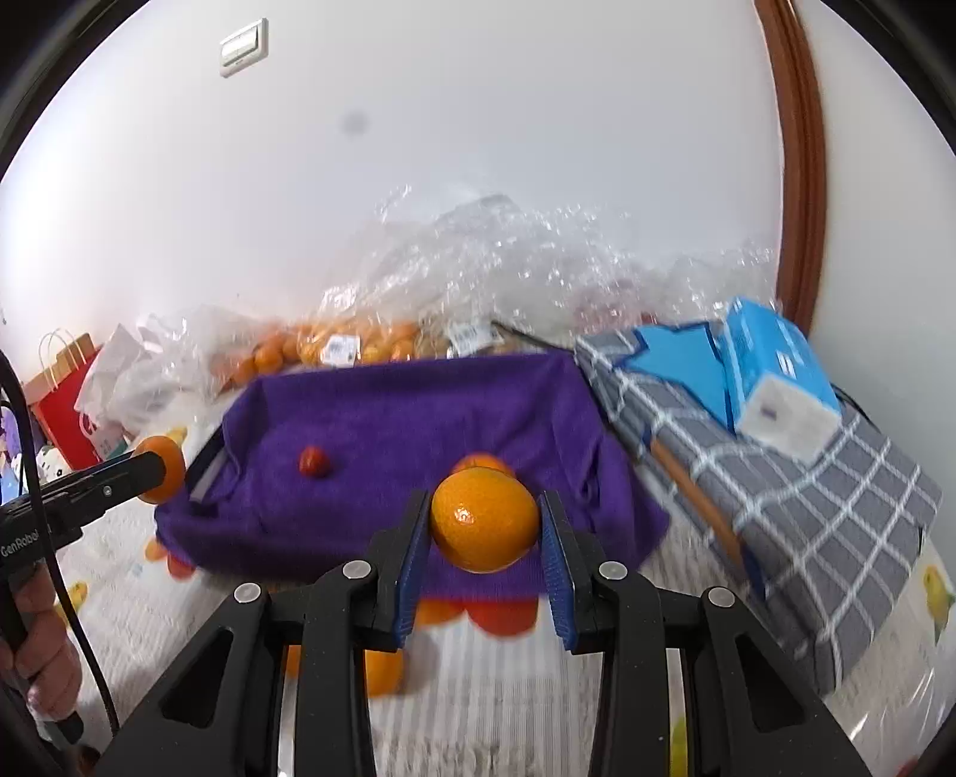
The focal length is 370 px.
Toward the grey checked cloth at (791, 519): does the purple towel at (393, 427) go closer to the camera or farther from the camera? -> closer
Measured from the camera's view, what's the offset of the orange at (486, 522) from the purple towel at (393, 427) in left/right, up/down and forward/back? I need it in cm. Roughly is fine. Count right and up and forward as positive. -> 8, -1, -21
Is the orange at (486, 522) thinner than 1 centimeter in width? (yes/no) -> no
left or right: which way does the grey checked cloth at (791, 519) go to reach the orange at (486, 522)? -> left
